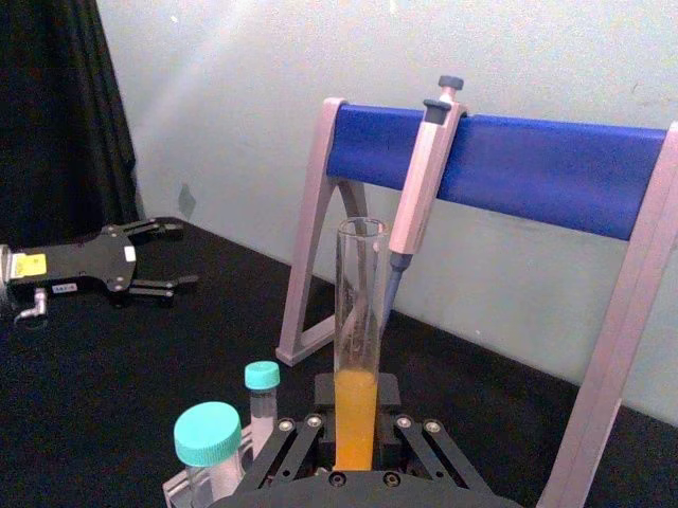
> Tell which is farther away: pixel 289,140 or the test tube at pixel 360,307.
Pixel 289,140
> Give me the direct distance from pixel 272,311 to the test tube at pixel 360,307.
0.442 m
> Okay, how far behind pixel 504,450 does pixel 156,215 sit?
0.617 m
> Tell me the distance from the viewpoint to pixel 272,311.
0.553 m
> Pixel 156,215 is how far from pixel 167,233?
0.596 m
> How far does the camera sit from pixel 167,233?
0.431 m
